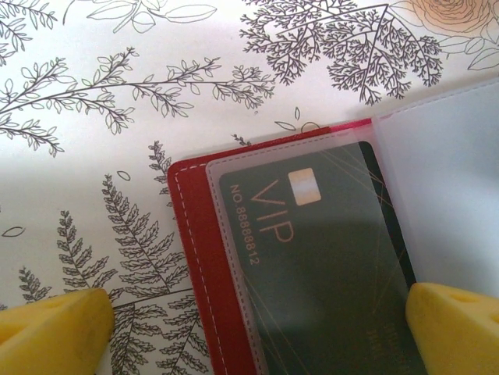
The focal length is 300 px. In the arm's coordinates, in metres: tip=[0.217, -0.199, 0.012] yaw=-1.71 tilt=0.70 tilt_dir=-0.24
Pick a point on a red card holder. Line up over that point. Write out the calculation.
Red card holder: at (215, 292)
Spot straight below the gripper: (257, 299)
Gap right in the image: about -0.012 m
Gap up in the image: about 0.002 m
Image right, in the arm's axes = (cos(yaw), sin(yaw)) = (cos(-1.71), sin(-1.71)) = (-0.139, -0.990)
Image up, in the arm's axes = (-sin(yaw), cos(yaw)) = (0.990, -0.139)
Move = gap right * image right + gap up * image up = -0.012 * (-0.139, -0.990) + 0.002 * (0.990, -0.139) = (0.004, 0.012) m
Target = tip + move = (0.217, -0.199) + (0.004, 0.012) = (0.221, -0.187) m
Distance to move = sqrt(0.004^2 + 0.012^2) = 0.013 m
Lined up before moving (within 0.02 m)? 0.013 < 0.02, so yes
